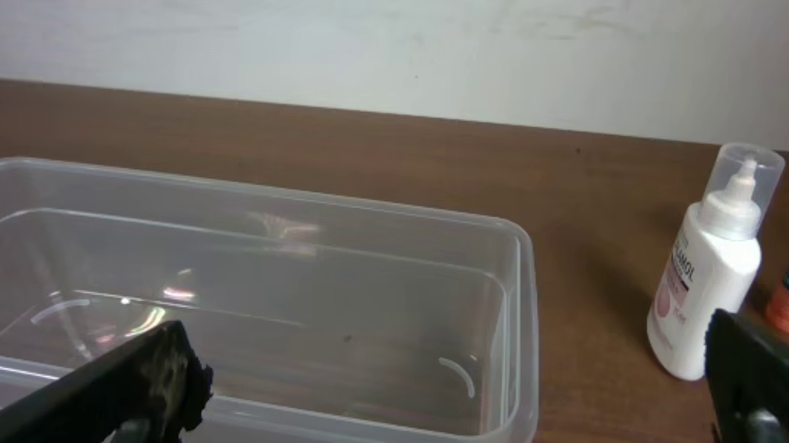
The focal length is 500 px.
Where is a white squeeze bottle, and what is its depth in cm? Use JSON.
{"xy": [713, 261], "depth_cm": 26.1}
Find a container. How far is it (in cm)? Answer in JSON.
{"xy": [350, 303], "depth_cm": 30.5}
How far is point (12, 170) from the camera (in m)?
0.290
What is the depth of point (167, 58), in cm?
64.7
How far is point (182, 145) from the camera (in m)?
0.532
